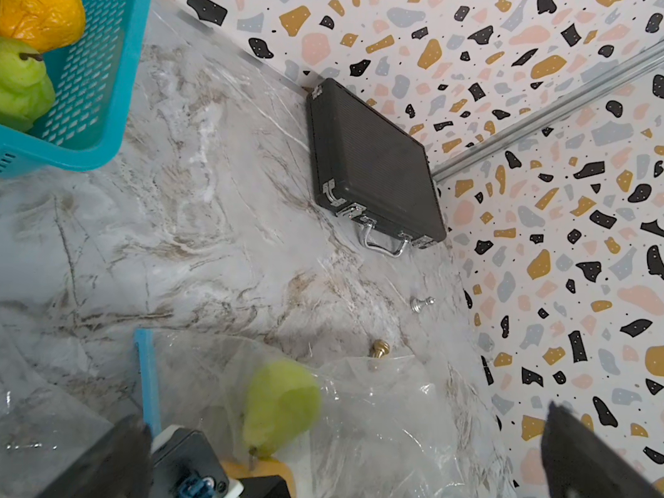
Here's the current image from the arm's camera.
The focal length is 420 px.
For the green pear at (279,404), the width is 6.8 cm.
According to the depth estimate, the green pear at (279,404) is 37.7 cm from the camera.
